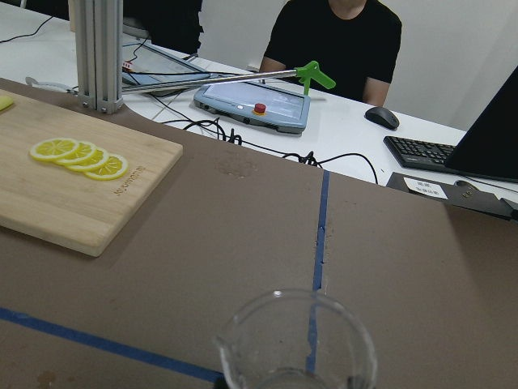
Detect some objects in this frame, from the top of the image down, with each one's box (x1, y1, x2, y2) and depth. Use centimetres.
- aluminum profile post: [74, 0, 123, 113]; 54.3 cm
- black monitor: [444, 66, 518, 182]; 64.9 cm
- metal rod: [122, 70, 297, 94]; 108.1 cm
- wooden cutting board: [0, 90, 183, 256]; 42.1 cm
- black computer mouse: [365, 106, 400, 130]; 113.1 cm
- black keyboard: [384, 136, 458, 173]; 97.5 cm
- yellow lemon slice: [29, 138, 79, 161]; 48.7 cm
- yellow lemon slice: [54, 140, 97, 165]; 49.3 cm
- yellow lemon slice: [65, 147, 110, 172]; 49.5 cm
- yellow lemon slice: [84, 154, 128, 181]; 49.5 cm

